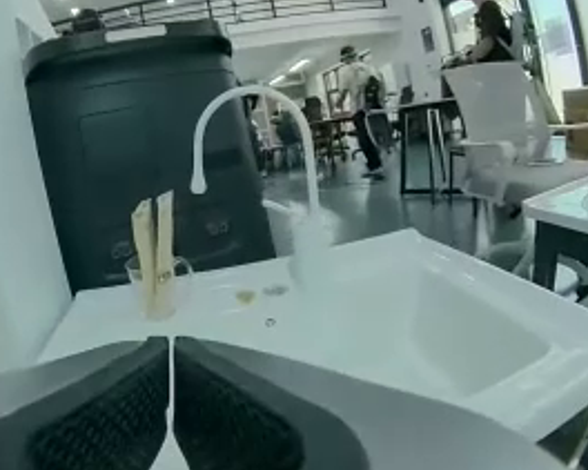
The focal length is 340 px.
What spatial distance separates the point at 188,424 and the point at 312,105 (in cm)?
518.8

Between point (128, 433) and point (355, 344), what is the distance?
20.24 inches

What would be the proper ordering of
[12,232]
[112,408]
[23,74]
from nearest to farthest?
[112,408] < [12,232] < [23,74]

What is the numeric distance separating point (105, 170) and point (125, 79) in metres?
0.205

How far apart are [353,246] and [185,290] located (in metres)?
0.340

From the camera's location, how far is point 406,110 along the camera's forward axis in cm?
265.7

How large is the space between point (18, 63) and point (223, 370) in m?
0.694

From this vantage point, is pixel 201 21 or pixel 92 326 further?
pixel 201 21

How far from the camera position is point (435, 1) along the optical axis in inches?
192.36

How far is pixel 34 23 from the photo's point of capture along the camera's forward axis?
5.905 ft

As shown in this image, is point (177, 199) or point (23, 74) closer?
point (23, 74)

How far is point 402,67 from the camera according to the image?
5.958m

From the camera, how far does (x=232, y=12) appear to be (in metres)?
4.821

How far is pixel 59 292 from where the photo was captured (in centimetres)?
54.4

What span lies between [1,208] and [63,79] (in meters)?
0.337

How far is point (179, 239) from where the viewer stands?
73.5 cm

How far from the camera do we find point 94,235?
638mm

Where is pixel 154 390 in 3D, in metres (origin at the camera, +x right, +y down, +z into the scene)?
(-0.039, 0.050, 0.096)

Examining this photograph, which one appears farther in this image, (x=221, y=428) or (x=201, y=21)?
(x=201, y=21)

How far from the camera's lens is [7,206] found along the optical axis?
1.272 feet

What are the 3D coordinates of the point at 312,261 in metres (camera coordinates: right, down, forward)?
(0.033, 0.045, 0.600)

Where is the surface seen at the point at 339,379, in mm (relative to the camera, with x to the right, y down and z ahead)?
(13, 39, 93)

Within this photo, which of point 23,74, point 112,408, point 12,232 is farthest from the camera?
point 23,74
